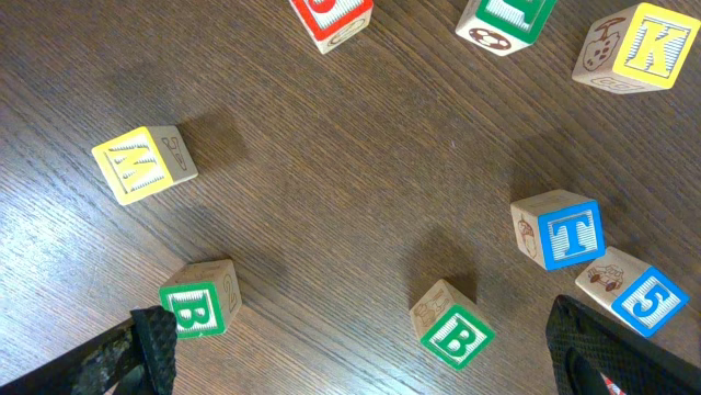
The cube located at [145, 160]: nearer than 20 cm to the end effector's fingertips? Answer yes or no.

yes

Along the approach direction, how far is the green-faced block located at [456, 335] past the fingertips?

Estimated 6.5 cm.

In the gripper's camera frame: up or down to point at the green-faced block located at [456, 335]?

Down, in the image.

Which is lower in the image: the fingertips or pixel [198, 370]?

Pixel [198, 370] is lower in the image.

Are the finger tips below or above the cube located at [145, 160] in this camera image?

In the camera image, the finger tips are below the cube located at [145, 160].

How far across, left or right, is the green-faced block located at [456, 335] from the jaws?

Looks like 5.6 cm to the right.

